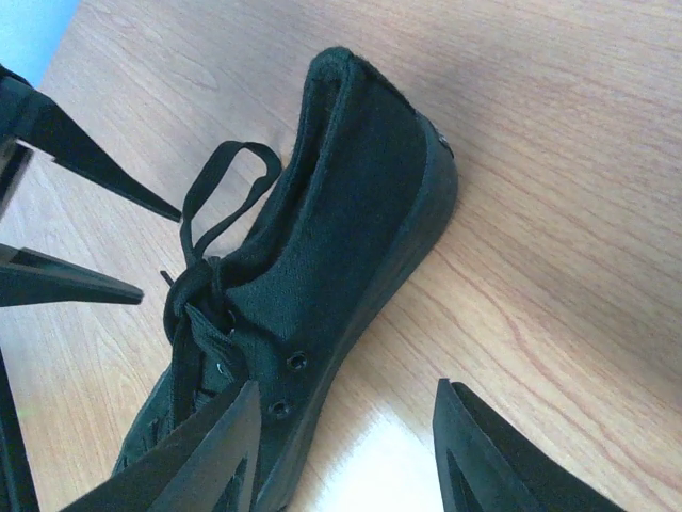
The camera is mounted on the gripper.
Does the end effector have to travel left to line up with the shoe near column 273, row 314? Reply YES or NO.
YES
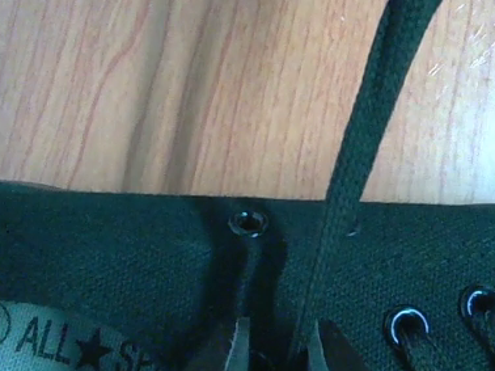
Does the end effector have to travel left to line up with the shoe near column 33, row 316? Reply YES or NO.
YES
